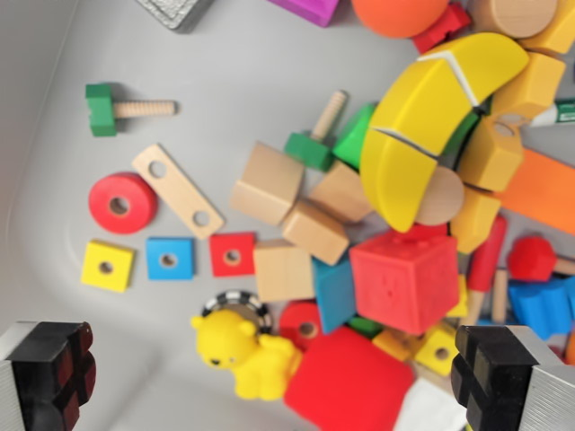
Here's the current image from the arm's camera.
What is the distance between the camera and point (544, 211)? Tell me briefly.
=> I'd say 0.348 m.
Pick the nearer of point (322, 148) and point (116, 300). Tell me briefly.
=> That's point (322, 148).
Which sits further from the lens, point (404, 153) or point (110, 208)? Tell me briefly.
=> It would be point (110, 208).
